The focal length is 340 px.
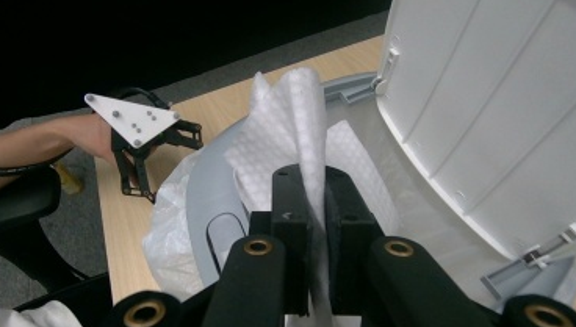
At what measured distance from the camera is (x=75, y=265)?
110.0cm

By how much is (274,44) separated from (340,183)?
1.541 metres

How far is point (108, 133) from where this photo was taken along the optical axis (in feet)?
1.357

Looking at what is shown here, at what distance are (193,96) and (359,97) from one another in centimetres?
129.0

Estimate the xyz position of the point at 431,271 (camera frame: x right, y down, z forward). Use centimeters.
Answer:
(2.7, 2.0, 6.4)

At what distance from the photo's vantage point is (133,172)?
1.353 ft

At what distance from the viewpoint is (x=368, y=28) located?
1.642m

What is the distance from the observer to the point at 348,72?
0.628 meters

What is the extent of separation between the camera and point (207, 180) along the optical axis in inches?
8.35

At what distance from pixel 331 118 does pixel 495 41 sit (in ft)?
0.404

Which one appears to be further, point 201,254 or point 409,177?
point 409,177

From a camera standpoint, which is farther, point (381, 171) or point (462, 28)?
point (381, 171)

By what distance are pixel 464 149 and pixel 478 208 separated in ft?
0.121

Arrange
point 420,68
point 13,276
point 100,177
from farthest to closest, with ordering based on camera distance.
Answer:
1. point 13,276
2. point 100,177
3. point 420,68

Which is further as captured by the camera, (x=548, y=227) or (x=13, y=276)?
(x=13, y=276)

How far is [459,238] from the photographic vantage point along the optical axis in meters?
0.246

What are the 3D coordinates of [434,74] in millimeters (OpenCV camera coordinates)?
(88, -54, 209)

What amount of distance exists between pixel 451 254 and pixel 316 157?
201 millimetres

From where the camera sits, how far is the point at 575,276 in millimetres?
177

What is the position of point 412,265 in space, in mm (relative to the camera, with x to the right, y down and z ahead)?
(24, 19, 66)

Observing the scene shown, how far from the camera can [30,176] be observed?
0.463 metres

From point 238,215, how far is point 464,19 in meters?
0.159

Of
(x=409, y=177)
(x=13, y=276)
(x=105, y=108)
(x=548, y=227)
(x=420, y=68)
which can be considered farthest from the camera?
(x=13, y=276)
